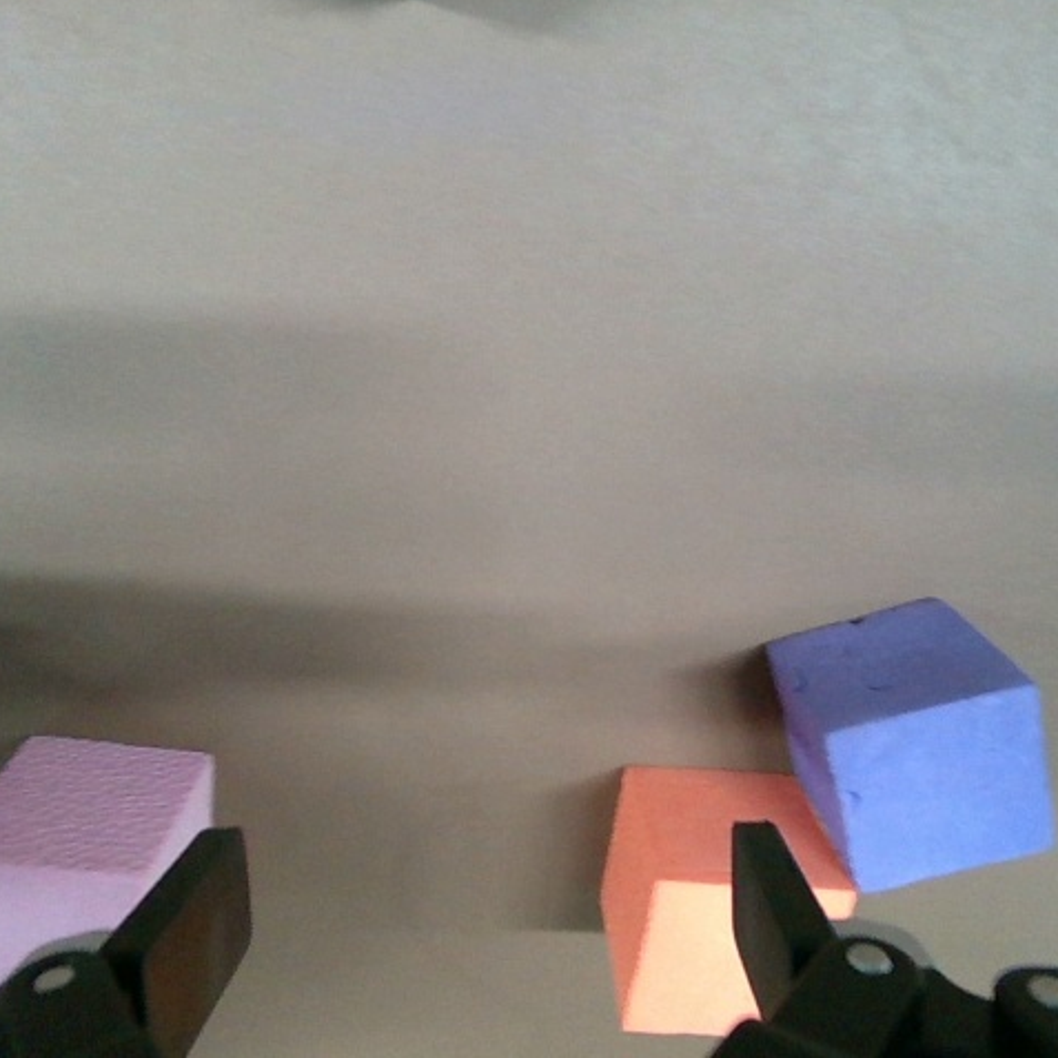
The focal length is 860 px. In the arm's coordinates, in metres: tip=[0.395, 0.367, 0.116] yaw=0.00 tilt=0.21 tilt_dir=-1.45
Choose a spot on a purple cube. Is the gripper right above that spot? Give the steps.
Purple cube: at (914, 737)
Where the gripper would land: (501, 596)
Offset right in the image ≈ 0.115 m
Offset up in the image ≈ -0.022 m
Image right, in the arm's axes = (cos(yaw), sin(yaw)) = (cos(0.00), sin(0.00)) = (1.000, 0.000)
Image up, in the arm's axes = (-sin(yaw), cos(yaw)) = (0.000, 1.000)
Move = offset right × image right + offset up × image up = 0.115 × (1.000, 0.000) + (-0.022) × (0.000, 1.000) = (0.115, -0.022) m
Target = tip + move = (0.395, 0.367) + (0.115, -0.022) = (0.510, 0.345) m
Distance to move = √(0.115² + (-0.022)²) = 0.117 m
Lined up (within 0.02 m)? 0.117 ≥ 0.02, so no
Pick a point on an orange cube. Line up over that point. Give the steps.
Orange cube: at (688, 894)
Where the gripper would land: (501, 596)
Offset right in the image ≈ 0.053 m
Offset up in the image ≈ -0.070 m
Image right, in the arm's axes = (cos(yaw), sin(yaw)) = (cos(0.00), sin(0.00)) = (1.000, 0.000)
Image up, in the arm's axes = (-sin(yaw), cos(yaw)) = (0.000, 1.000)
Move = offset right × image right + offset up × image up = 0.053 × (1.000, 0.000) + (-0.070) × (0.000, 1.000) = (0.053, -0.070) m
Target = tip + move = (0.395, 0.367) + (0.053, -0.070) = (0.448, 0.297) m
Distance to move = √(0.053² + (-0.070)²) = 0.088 m
Lined up already (within 0.02 m)? 0.088 ≥ 0.02, so no
